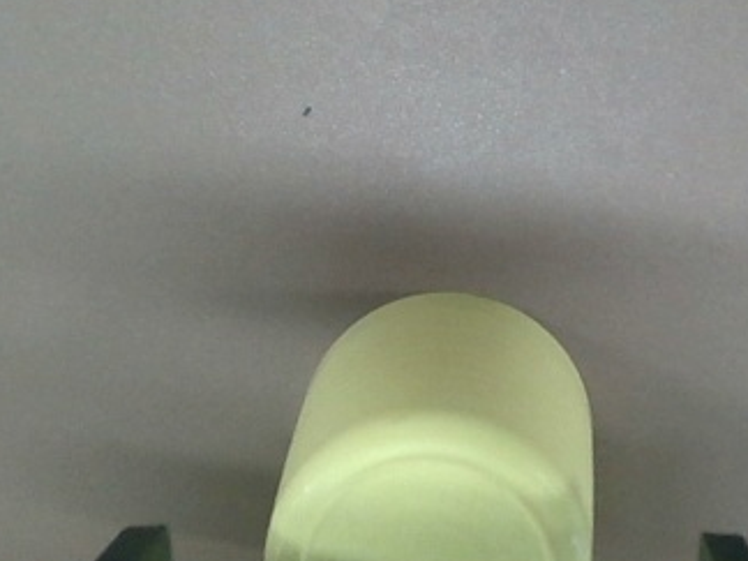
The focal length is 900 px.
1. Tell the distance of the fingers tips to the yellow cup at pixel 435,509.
2.0 cm in a straight line.
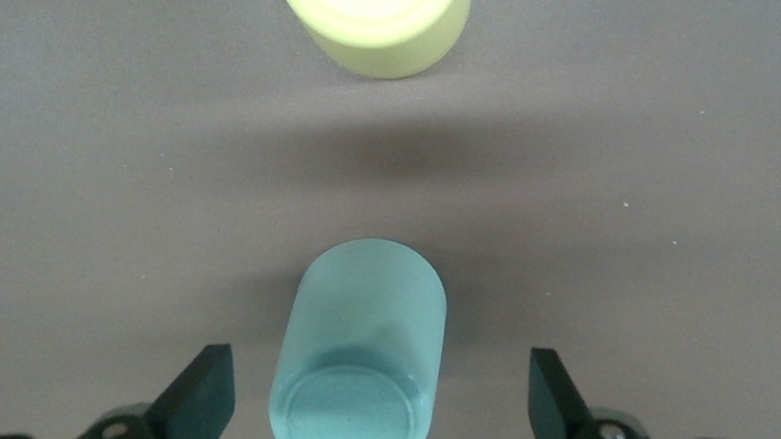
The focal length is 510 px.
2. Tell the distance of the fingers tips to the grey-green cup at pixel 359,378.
1.1 cm in a straight line.
